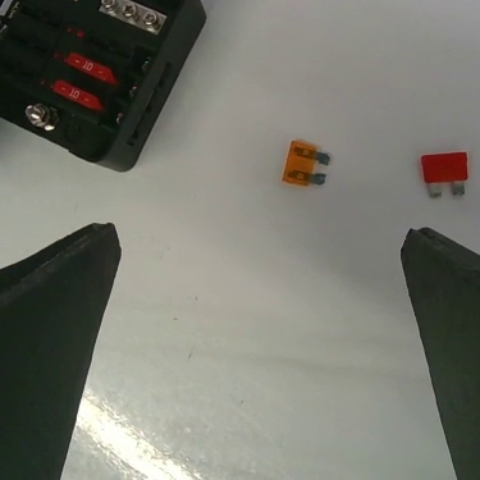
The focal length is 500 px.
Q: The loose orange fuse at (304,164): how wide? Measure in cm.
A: Something like 1.6 centimeters.
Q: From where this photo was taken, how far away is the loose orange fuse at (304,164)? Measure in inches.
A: I'd say 8.8 inches.
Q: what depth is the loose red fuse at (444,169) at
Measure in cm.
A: 21.8 centimeters, roughly.
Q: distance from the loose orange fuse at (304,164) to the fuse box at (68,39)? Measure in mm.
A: My estimate is 115 millimeters.
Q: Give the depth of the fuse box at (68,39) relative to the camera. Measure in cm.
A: The camera is 21.4 centimeters from the fuse box at (68,39).
